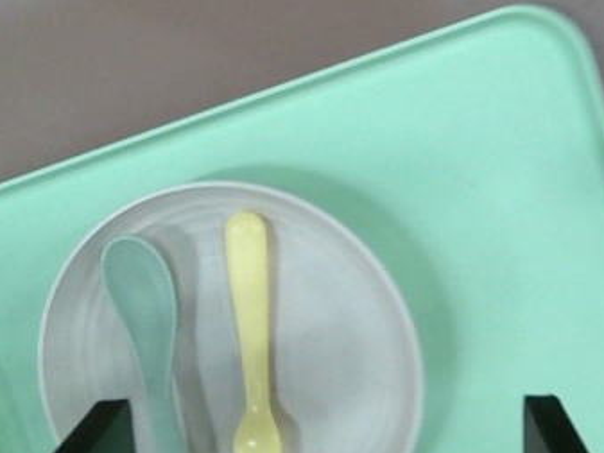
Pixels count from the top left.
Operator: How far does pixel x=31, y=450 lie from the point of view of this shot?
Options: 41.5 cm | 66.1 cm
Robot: 41.5 cm
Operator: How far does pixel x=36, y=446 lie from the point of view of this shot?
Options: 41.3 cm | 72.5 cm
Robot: 41.3 cm
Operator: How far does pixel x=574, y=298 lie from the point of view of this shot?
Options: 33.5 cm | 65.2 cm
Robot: 33.5 cm
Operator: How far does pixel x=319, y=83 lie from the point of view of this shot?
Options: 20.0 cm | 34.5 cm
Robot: 34.5 cm
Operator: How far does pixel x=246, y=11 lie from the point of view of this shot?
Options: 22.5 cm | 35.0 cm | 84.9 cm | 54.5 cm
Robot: 35.0 cm
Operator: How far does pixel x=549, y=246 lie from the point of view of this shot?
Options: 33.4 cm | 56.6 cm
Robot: 33.4 cm
